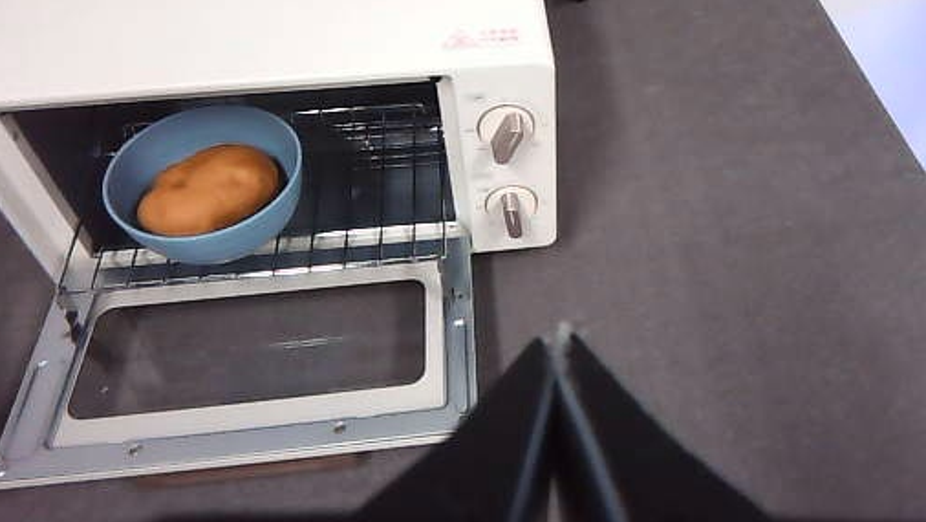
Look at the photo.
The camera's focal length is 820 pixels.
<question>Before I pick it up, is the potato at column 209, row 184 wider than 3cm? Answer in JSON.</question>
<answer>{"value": true}</answer>
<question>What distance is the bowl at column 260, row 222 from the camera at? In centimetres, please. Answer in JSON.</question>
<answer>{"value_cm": 51.4}</answer>
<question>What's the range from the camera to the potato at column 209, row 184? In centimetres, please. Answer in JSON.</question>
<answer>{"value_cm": 51.3}</answer>
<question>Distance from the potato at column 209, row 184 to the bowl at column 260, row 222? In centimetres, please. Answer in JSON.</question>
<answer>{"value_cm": 3.9}</answer>
